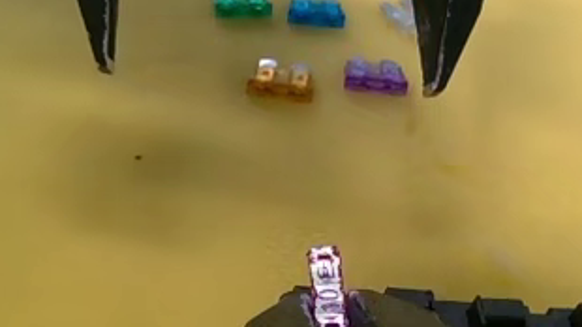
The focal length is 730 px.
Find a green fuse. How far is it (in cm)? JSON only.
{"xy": [248, 2], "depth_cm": 24.8}
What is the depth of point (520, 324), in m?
0.124
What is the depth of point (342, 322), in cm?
10.1
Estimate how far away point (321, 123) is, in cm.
21.5
